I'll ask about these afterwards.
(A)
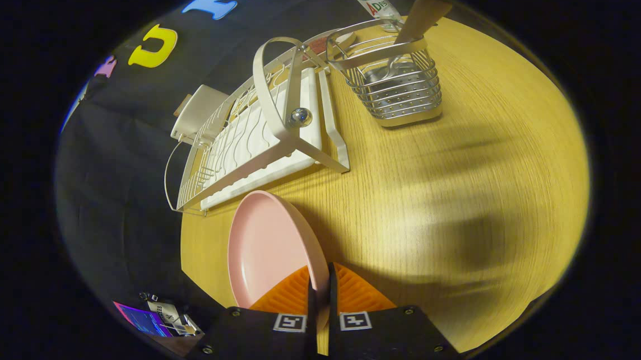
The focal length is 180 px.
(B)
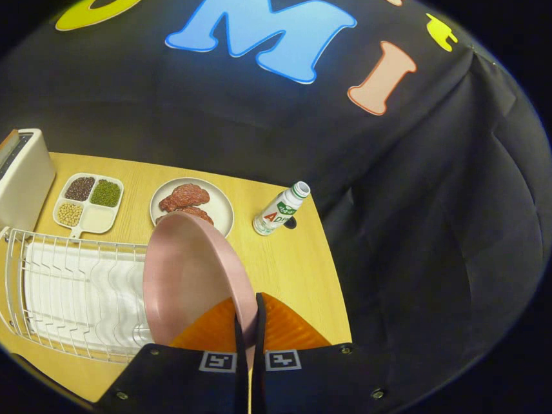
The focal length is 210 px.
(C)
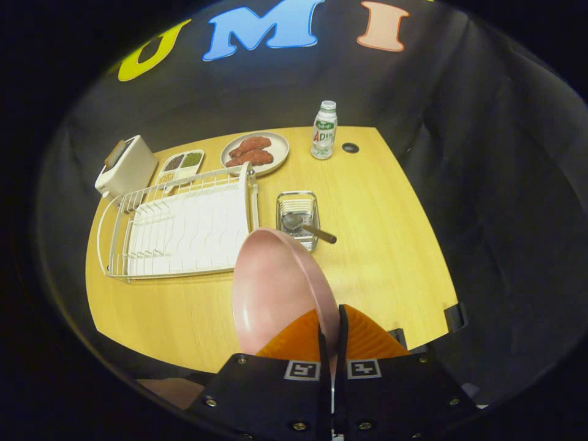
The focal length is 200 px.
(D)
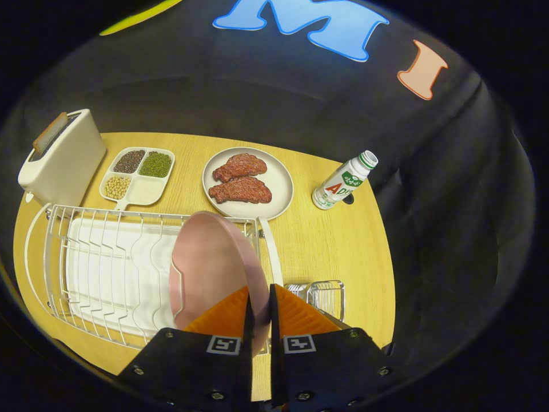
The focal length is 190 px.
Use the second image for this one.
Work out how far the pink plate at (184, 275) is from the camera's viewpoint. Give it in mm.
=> About 201 mm
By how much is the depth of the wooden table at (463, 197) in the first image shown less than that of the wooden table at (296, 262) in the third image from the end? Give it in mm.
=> 456 mm
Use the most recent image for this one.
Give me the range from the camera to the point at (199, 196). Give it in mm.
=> About 368 mm
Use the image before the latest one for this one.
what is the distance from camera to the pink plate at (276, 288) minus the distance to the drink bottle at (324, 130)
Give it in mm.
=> About -234 mm
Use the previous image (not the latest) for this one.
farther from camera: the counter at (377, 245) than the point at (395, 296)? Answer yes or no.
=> Yes
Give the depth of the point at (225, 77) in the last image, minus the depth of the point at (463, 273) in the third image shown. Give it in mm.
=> -223 mm
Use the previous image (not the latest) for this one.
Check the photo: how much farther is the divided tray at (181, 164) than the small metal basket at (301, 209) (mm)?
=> About 156 mm
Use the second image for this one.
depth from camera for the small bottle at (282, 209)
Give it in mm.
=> About 466 mm
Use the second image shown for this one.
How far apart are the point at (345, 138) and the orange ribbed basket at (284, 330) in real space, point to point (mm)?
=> About 667 mm
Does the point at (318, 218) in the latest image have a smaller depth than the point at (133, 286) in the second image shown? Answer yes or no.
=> No
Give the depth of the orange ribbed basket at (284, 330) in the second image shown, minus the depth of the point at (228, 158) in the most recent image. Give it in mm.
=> -334 mm
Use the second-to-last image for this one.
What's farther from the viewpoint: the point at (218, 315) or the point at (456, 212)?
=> The point at (456, 212)
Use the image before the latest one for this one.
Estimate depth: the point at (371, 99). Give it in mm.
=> About 561 mm
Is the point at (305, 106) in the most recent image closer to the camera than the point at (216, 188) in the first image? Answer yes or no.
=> No
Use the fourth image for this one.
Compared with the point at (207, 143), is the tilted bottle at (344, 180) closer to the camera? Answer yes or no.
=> Yes
